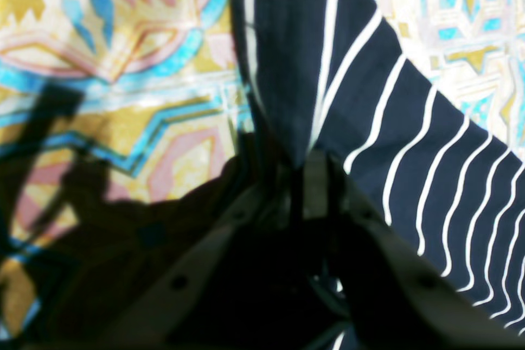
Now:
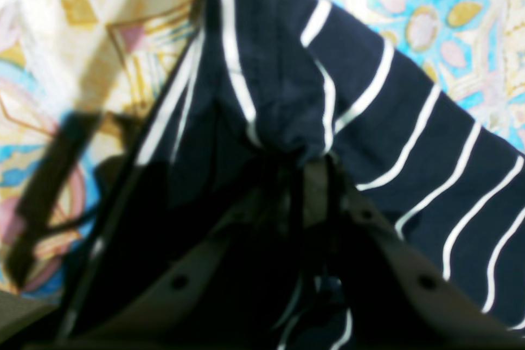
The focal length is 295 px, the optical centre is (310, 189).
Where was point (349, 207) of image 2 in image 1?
on the gripper
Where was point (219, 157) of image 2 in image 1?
moved
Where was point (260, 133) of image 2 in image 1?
moved
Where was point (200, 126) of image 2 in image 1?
moved
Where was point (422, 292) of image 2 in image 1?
on the gripper
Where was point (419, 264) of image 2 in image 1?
on the gripper
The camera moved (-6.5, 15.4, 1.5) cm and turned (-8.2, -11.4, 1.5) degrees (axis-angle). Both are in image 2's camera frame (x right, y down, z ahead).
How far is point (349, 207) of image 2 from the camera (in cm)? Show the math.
Match in image 1: it moves with the camera, so can't triangulate
Estimated depth ≈ 8.9 cm
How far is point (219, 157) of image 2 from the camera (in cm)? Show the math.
Match in image 1: it moved, so can't triangulate
Estimated depth ≈ 9.5 cm
